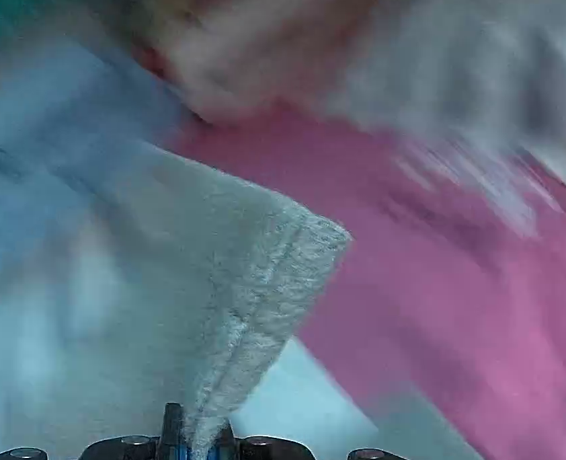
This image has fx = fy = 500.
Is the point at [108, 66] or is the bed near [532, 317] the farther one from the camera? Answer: The point at [108, 66]
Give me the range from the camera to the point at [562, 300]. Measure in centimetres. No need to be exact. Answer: About 28 cm
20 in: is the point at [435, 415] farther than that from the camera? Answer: No
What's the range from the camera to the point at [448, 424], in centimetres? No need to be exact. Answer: About 25 cm
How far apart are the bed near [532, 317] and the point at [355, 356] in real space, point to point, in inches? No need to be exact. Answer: About 5 in
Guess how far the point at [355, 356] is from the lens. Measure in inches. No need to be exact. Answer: About 13 in
